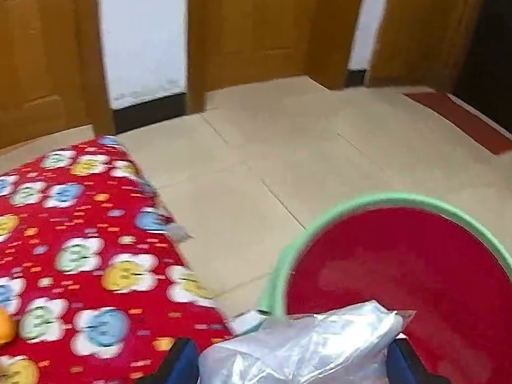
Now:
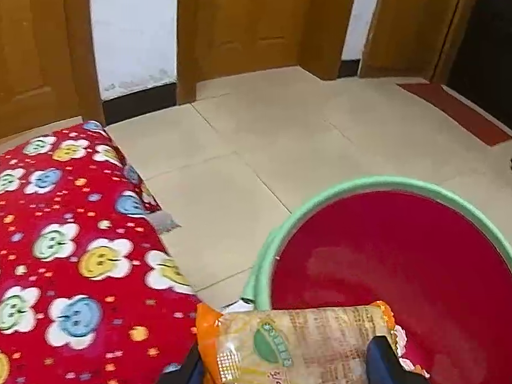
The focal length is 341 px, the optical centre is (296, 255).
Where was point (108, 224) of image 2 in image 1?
[131, 239]
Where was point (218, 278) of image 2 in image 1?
[228, 287]
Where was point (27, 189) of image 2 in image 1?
[48, 203]
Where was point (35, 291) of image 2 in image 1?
[61, 303]
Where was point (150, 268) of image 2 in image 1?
[172, 282]
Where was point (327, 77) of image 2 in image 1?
[334, 87]
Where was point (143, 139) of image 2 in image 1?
[152, 148]
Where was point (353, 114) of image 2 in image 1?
[360, 124]
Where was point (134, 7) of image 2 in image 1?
[143, 17]
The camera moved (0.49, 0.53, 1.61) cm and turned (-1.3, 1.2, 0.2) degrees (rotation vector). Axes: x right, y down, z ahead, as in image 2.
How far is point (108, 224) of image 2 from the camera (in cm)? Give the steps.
In image 1: (131, 239)
Lens distortion: too large to triangulate
Depth by eye ≈ 21.9 cm
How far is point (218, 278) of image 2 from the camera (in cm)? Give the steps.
In image 1: (228, 287)
Lens distortion: small
With the camera's turn undone = (228, 287) rotated by (1.3, -1.2, -0.2) degrees = (221, 280)
Disparity in x = 221 − 218 = 3 px, too small to triangulate
Depth by eye ≈ 86.7 cm
